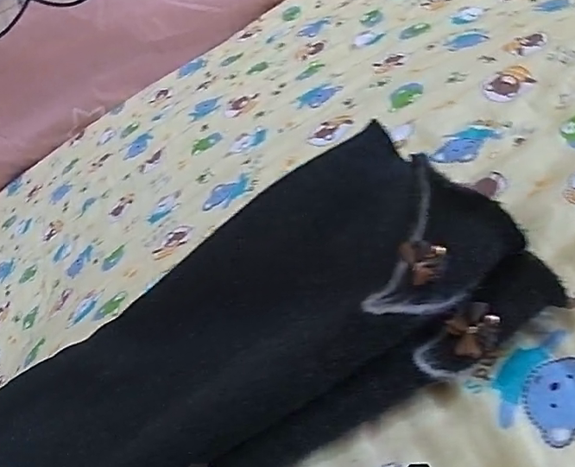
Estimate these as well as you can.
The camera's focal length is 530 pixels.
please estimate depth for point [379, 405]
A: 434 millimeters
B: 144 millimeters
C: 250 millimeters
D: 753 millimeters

B: 144 millimeters

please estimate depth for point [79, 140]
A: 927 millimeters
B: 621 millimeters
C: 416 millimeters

B: 621 millimeters

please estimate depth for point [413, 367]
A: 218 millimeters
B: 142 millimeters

B: 142 millimeters

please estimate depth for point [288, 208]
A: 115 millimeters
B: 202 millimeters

B: 202 millimeters

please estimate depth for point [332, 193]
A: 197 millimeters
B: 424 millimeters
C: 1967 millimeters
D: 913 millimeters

A: 197 millimeters

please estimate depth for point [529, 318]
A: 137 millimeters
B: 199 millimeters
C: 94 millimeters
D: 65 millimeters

A: 137 millimeters

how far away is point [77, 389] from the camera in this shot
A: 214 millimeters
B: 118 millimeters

A: 214 millimeters

